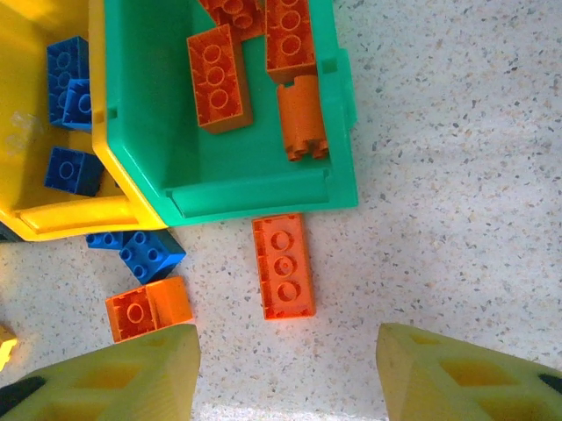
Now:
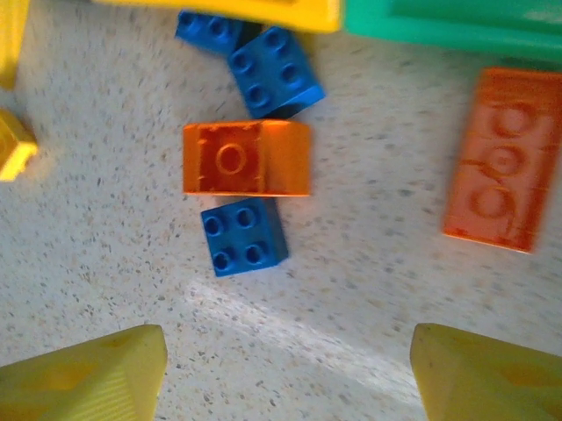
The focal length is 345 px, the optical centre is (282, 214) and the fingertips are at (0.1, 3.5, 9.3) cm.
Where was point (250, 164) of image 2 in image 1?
[146, 313]
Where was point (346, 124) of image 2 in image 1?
[202, 267]
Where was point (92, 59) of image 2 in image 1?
[45, 269]
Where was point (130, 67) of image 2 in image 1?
[69, 268]
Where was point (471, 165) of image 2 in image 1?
[272, 272]
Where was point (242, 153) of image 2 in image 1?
[140, 307]
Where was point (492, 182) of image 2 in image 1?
[285, 279]
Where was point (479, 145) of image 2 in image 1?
[270, 259]
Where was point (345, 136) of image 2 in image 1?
[204, 274]
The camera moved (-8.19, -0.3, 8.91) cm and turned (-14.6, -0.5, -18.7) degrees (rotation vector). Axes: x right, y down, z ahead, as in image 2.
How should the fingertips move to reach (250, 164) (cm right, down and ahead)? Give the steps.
In image 1: (146, 313)
Lens distortion: small
With the camera's turn undone = (146, 313) rotated by (14.6, 0.5, 18.7) degrees = (143, 177)
Shift in x = 143 - 250 = -107 px
Pixels from centre = 143 - 282 = -139 px
Depth = (focal length * move right - pixels from centre * move ahead) / shift = (345 * (-8.19) - (-139) * 8.91) / (-107) = (-2825.55 - (-1238.49)) / (-107) = -1587.06 / (-107) = 14.8 cm
Right of the camera = (x - centre x) * depth / focal length = (250 - 282) * 14.8 / 345 = -1.4 cm
Down from the camera = (y - centre y) * depth / focal length = (164 - 214) * 14.8 / 345 = -2.1 cm
From the fingertips = (right, down, depth) - fingertips = (-1.4, -2.1, 14.8) - (0.1, 3.5, 9.3) = (-1.5, -5.6, 5.5) cm
Is that point where the fingertips would close? no
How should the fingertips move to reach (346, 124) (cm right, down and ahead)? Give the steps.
In image 1: (202, 267)
Lens distortion: small
With the camera's turn undone = (202, 267) rotated by (14.6, 0.5, 18.7) degrees = (206, 152)
Shift in x = 206 - 346 = -140 px
Pixels from centre = 206 - 282 = -76 px
Depth = (focal length * move right - pixels from centre * move ahead) / shift = (345 * (-8.19) - (-76) * 8.91) / (-140) = (-2825.55 - (-677.16)) / (-140) = -2148.39 / (-140) = 15.3 cm
Right of the camera = (x - centre x) * depth / focal length = (346 - 282) * 15.3 / 345 = 2.8 cm
Down from the camera = (y - centre y) * depth / focal length = (124 - 214) * 15.3 / 345 = -4.0 cm
From the fingertips = (right, down, depth) - fingertips = (2.8, -4.0, 15.3) - (0.1, 3.5, 9.3) = (2.7, -7.5, 6.0) cm
Is that point where the fingertips would close? no
